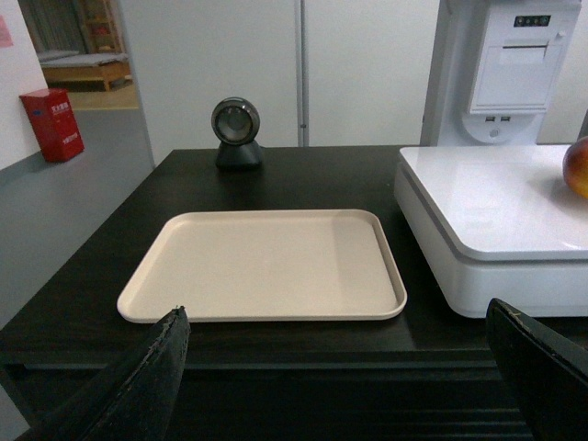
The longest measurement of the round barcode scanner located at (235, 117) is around 5.3 in.
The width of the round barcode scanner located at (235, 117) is 3.1 in.
